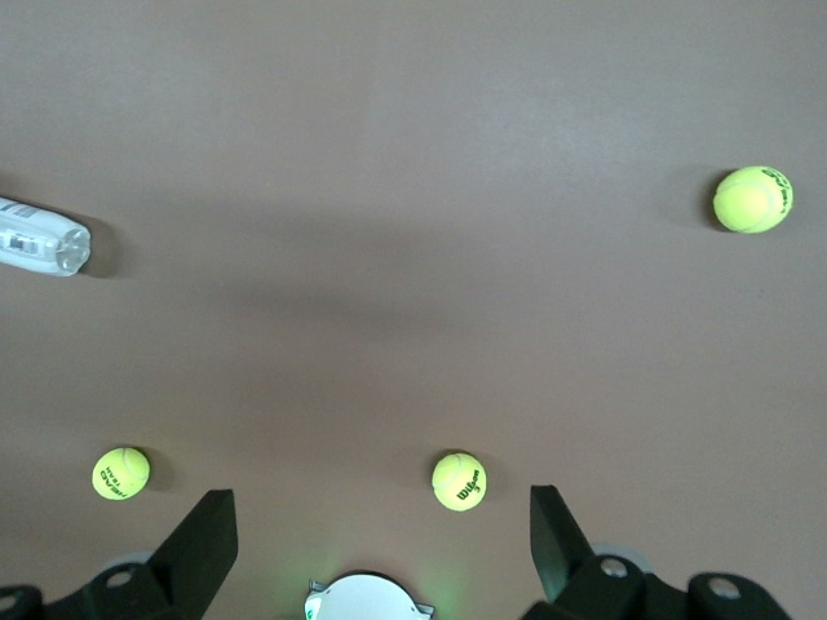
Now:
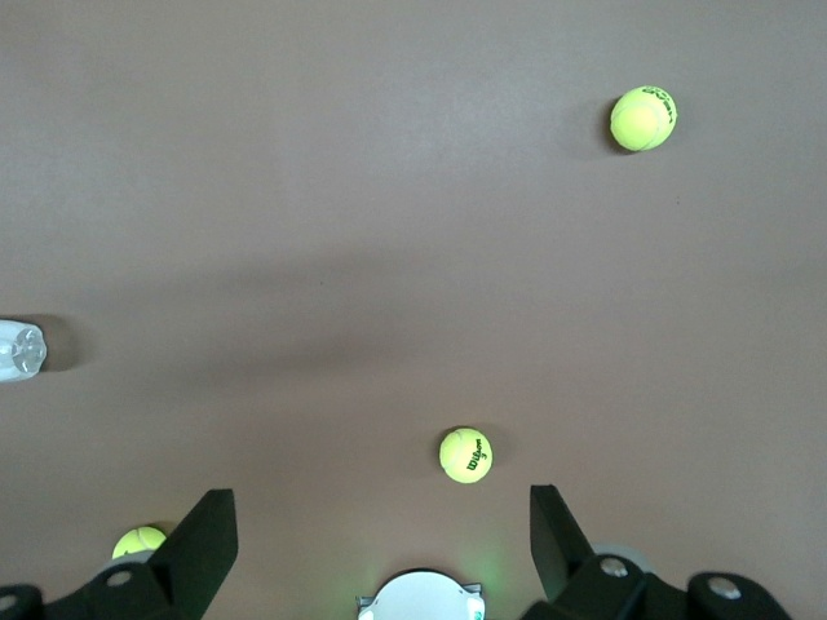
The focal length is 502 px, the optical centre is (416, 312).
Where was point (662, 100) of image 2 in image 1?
[780, 186]
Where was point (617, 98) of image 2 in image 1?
[730, 171]
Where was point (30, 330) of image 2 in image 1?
[79, 231]
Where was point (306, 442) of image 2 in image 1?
[307, 418]
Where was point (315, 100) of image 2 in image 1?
[418, 84]
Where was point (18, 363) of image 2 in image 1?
[60, 260]
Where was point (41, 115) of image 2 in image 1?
[149, 26]
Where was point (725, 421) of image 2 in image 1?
[735, 532]
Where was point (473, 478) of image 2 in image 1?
[460, 507]
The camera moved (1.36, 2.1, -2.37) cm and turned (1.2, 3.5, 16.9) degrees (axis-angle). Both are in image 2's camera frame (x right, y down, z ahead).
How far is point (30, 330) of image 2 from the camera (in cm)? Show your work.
Match in image 1: (79, 231)
Lens distortion: small
Corrected for the turn = (79, 231) rotated by (-1.2, -3.5, -16.9) degrees = (25, 349)
Parallax in y = 349 - 330 = 19 px
Pixels from centre = 349 - 312 = 37 px
Depth = (focal length * move down - pixels from centre * move ahead) / parallax = (502 * 2.1 - 37 * (-2.37)) / 19 = (1054.2 - (-87.69)) / 19 = 1141.89 / 19 = 60.1 cm
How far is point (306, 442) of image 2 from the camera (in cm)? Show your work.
Match in image 1: (307, 418)
Lens distortion: small
Corrected for the turn = (307, 418) rotated by (-1.2, -3.5, -16.9) degrees = (312, 463)
Parallax in y = 463 - 442 = 21 px
Pixels from centre = 463 - 312 = 151 px
Depth = (focal length * move down - pixels from centre * move ahead) / parallax = (502 * 2.1 - 151 * (-2.37)) / 21 = (1054.2 - (-357.87)) / 21 = 1412.07 / 21 = 67.2 cm
